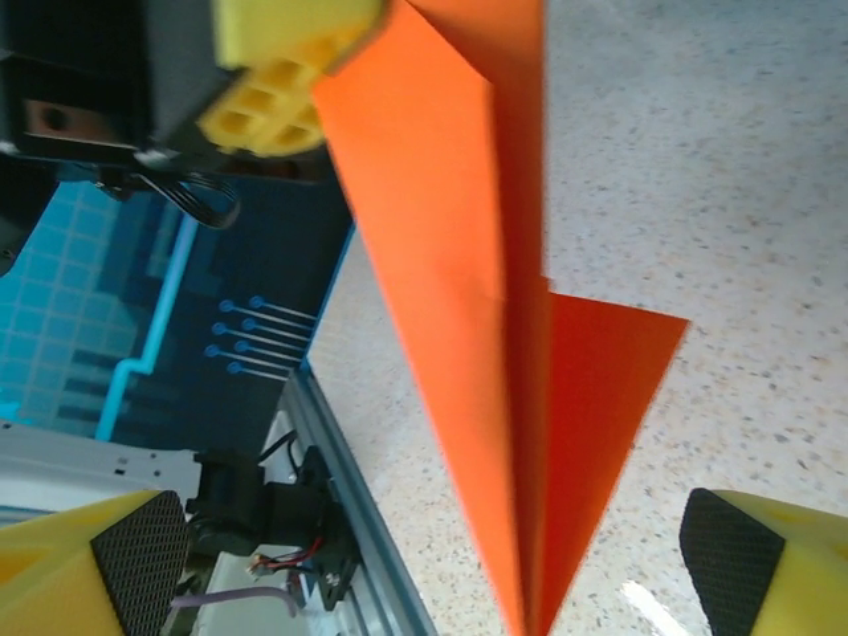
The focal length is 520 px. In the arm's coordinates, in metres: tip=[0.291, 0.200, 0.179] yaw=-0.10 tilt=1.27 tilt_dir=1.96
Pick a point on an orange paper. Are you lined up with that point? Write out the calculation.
Orange paper: at (431, 115)
Spot straight below the gripper: (584, 534)
Gap right in the image ≈ 0.023 m (as if seen from straight overhead; perspective puts the point's pixel left of the landing spot)
Gap up in the image ≈ 0.076 m
Image right, in the arm's axes = (cos(yaw), sin(yaw)) = (cos(-0.10), sin(-0.10)) = (0.995, -0.100)
Image up, in the arm's axes = (-sin(yaw), cos(yaw)) = (0.100, 0.995)
Move = gap right · image right + gap up · image up = 0.023 · (0.995, -0.100) + 0.076 · (0.100, 0.995) = (0.030, 0.073) m
Target = tip + move = (0.291, 0.200) + (0.030, 0.073) = (0.321, 0.273) m
Distance to move = √(0.030² + 0.073²) = 0.079 m
Lined up (within 0.02 m)? 0.079 ≥ 0.02, so no
